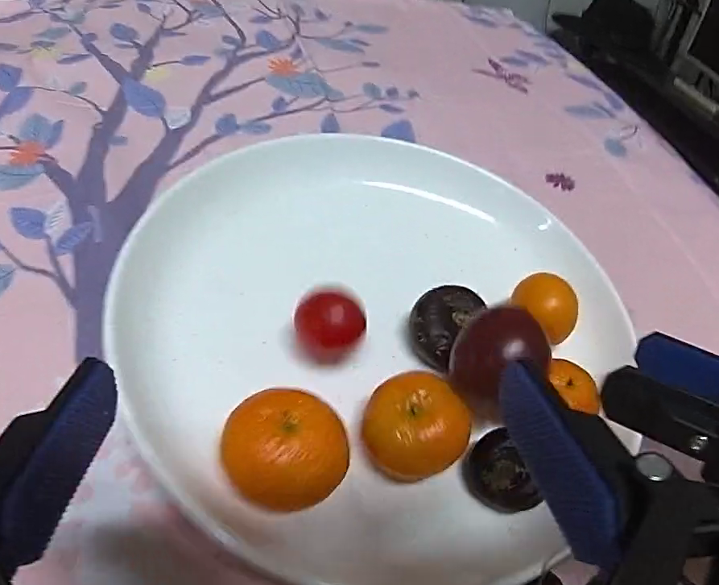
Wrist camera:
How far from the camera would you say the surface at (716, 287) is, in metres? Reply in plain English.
The surface at (716, 287) has a depth from the camera of 0.328 m.
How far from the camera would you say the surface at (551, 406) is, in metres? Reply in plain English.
The surface at (551, 406) has a depth from the camera of 0.096 m.
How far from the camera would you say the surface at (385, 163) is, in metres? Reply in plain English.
The surface at (385, 163) has a depth from the camera of 0.297 m.
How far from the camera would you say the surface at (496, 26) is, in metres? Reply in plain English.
The surface at (496, 26) has a depth from the camera of 0.609 m.
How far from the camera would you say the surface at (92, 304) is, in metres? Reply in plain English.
The surface at (92, 304) has a depth from the camera of 0.215 m.
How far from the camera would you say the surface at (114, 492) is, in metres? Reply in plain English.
The surface at (114, 492) has a depth from the camera of 0.165 m.
